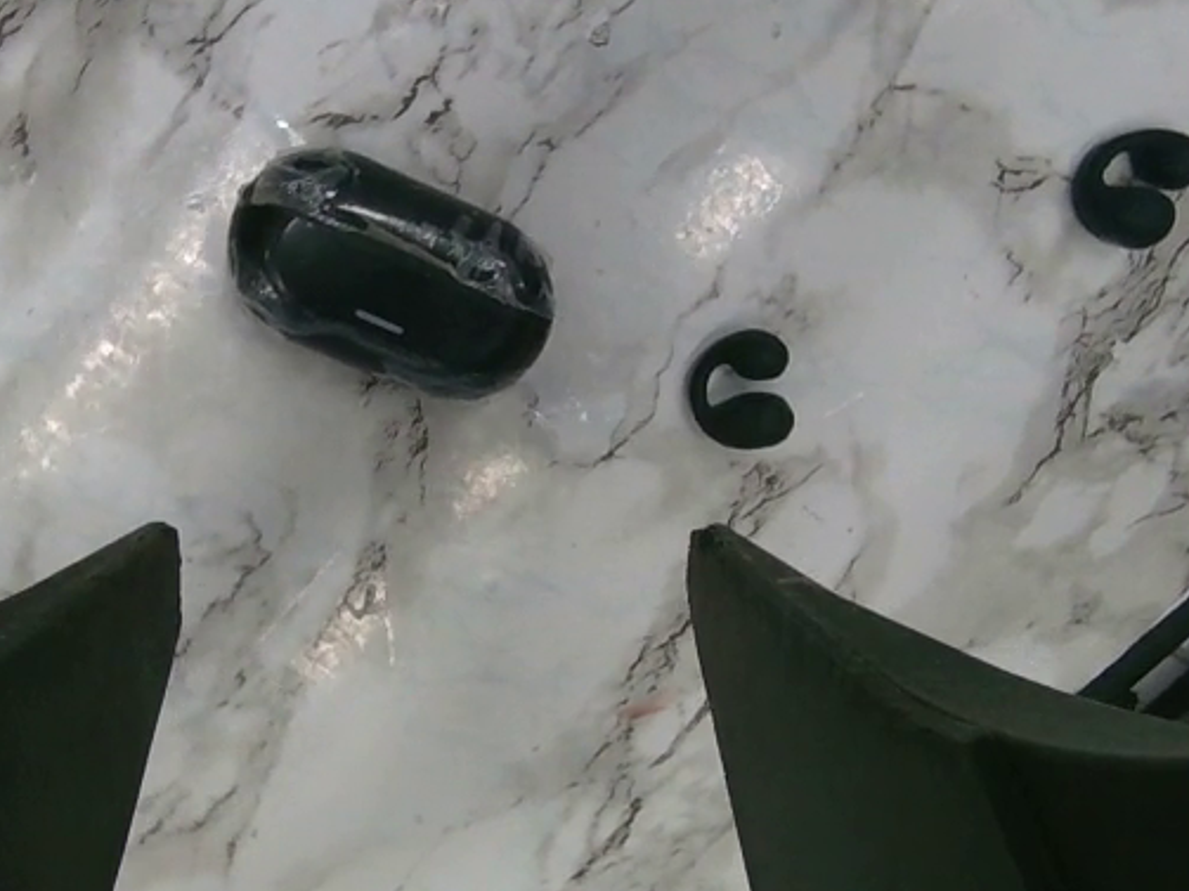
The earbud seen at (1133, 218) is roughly 0.021 meters across.
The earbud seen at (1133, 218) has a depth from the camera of 0.203 meters.
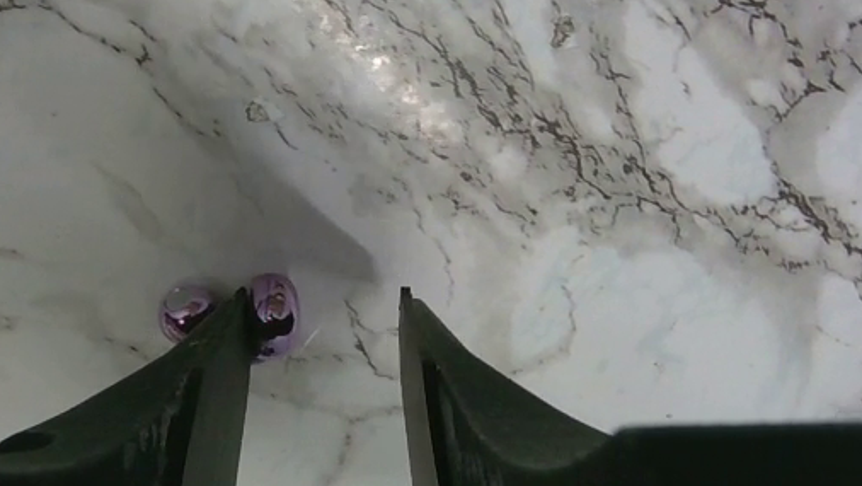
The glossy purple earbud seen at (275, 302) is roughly 0.010 meters across.
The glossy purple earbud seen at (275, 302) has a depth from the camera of 0.148 meters.
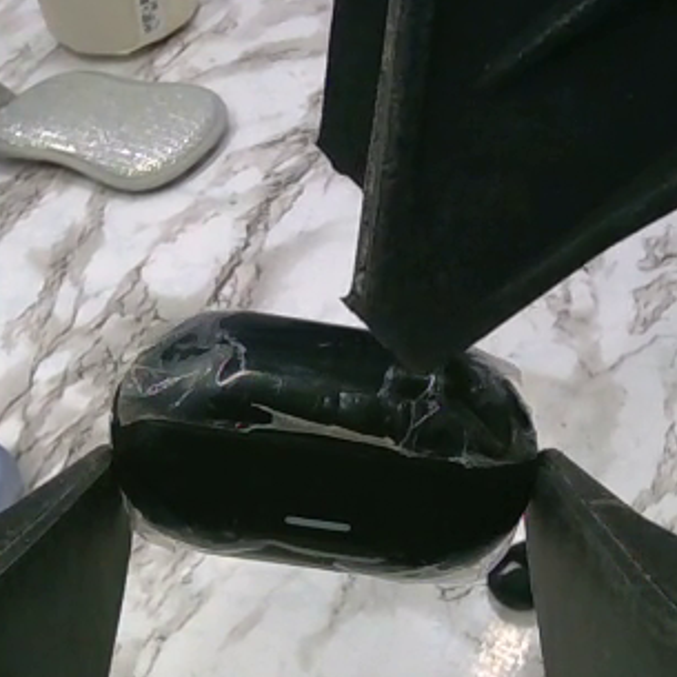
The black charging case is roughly 0.037 meters across.
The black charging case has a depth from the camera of 0.125 meters.
